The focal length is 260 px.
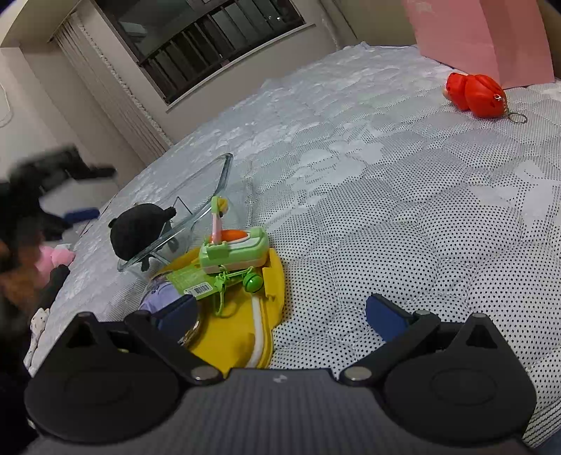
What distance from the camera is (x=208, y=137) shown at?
842 mm

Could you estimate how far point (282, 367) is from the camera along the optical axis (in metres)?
0.144

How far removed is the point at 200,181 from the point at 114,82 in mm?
2233

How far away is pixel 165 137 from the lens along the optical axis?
2.006 metres

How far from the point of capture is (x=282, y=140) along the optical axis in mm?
421

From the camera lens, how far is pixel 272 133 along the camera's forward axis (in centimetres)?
47.5

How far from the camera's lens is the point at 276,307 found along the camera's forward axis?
0.172m

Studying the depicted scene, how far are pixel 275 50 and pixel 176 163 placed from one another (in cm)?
149.6

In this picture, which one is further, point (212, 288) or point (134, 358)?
point (212, 288)

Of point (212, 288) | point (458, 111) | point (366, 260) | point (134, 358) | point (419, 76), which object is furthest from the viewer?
point (419, 76)

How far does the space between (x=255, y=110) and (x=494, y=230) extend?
0.776m

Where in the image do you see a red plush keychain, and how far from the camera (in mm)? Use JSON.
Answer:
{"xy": [473, 91], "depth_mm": 185}

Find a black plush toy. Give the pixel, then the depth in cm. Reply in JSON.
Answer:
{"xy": [138, 227], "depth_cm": 28.6}

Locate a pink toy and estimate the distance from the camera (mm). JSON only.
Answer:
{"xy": [56, 257], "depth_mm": 844}

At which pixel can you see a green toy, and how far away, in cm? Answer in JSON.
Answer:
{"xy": [235, 252], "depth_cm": 20.2}

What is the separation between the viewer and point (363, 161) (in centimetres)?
25.5

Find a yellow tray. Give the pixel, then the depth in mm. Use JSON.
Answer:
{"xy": [245, 329], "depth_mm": 177}

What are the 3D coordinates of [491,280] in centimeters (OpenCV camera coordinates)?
(11.7, 2.4, 10.9)

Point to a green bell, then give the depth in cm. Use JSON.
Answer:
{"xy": [252, 281], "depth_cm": 18.7}

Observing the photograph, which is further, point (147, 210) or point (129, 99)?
point (129, 99)

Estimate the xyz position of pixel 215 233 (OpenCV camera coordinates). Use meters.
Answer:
(-0.052, -0.003, 0.203)

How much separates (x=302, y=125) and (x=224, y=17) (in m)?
2.034

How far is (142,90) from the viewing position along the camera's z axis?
5.821 ft
